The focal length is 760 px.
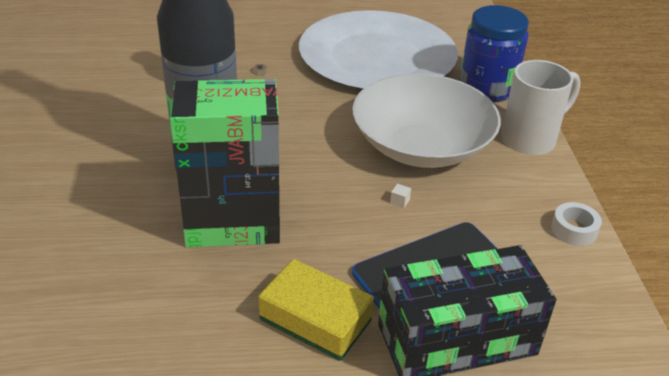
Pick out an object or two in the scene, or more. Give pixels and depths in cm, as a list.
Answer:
- jar (494, 50): 94.8 cm
- box (227, 161): 70.8 cm
- nut (260, 69): 102.7 cm
- bowl (425, 119): 95.6 cm

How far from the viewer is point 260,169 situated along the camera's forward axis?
0.718m

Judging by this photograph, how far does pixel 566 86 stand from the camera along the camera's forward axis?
2.841 ft

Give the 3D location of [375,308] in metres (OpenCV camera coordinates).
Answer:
(0.039, 0.114, 0.721)

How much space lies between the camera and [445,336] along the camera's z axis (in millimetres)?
629

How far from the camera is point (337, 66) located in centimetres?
104.5

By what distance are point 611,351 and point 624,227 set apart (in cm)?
144.4

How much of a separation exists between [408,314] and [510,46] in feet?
1.498

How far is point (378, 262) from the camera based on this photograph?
75.6 cm

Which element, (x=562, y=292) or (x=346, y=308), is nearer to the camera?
(x=346, y=308)

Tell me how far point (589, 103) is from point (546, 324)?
1.996 meters

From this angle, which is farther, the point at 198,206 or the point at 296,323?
the point at 198,206

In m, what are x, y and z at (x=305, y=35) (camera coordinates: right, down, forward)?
(-0.042, -0.217, 1.088)

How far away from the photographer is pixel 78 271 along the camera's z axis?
2.439 ft

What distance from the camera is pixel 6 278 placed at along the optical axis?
2.403 feet

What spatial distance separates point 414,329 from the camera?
61.1cm

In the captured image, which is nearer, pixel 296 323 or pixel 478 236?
pixel 296 323

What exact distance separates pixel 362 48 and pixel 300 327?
20.83 inches
